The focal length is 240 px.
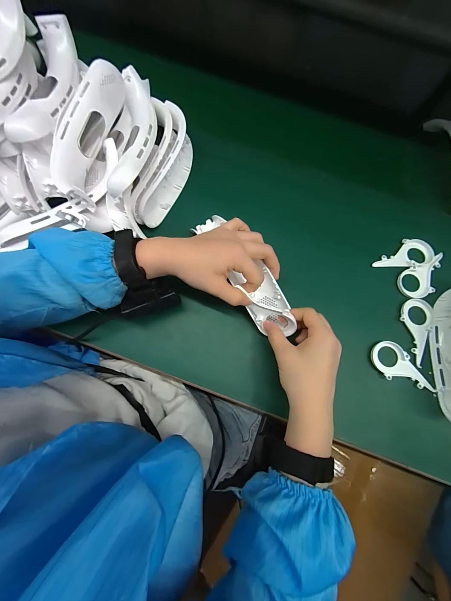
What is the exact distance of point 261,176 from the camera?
429mm

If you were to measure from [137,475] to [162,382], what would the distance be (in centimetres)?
25.7

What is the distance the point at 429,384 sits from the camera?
32.9cm

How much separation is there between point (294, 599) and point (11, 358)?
0.998ft

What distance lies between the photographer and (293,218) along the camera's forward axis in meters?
0.421

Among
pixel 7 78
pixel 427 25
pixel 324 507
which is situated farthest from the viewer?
pixel 427 25

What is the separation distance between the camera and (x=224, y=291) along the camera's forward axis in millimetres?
278

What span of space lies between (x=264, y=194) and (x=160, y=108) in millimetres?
209

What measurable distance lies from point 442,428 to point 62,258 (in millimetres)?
506

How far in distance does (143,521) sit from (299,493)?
0.457 feet

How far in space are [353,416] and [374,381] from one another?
0.056 metres

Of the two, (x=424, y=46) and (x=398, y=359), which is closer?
(x=398, y=359)

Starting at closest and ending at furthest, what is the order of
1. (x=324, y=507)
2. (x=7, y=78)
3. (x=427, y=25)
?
(x=324, y=507), (x=7, y=78), (x=427, y=25)

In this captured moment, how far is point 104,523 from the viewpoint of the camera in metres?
0.143

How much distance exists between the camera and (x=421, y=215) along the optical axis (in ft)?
1.282

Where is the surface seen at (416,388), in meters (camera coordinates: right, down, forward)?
(0.260, 0.119, 0.330)

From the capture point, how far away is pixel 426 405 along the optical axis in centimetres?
32.7

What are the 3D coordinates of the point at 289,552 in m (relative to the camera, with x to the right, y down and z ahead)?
(0.050, 0.198, 0.190)

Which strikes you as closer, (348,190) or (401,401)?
(401,401)

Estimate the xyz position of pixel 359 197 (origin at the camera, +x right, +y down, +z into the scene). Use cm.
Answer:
(22.3, -17.1, 40.4)

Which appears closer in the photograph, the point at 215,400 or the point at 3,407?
the point at 3,407

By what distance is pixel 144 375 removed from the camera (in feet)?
1.415

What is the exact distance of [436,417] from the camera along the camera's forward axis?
0.325 meters
